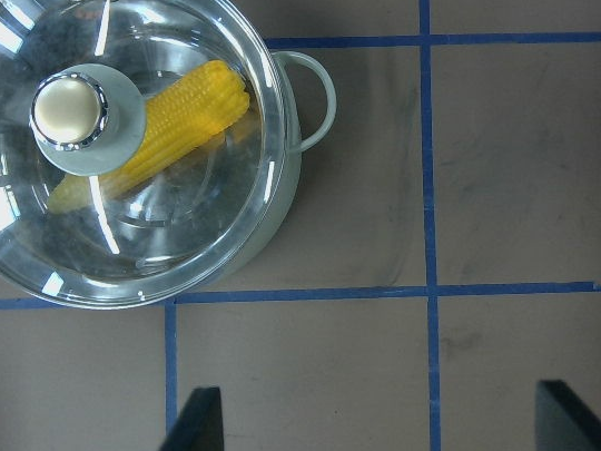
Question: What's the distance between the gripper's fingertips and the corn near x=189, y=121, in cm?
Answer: Estimated at 28.9 centimeters.

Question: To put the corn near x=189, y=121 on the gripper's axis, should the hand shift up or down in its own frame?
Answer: Go up.

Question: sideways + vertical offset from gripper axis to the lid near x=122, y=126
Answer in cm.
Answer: Move 14.1 centimeters to the left and 9.1 centimeters up.

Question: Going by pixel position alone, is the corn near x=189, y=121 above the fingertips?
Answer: Yes.

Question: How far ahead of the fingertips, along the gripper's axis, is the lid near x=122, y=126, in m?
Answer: 0.160 meters from the fingertips.

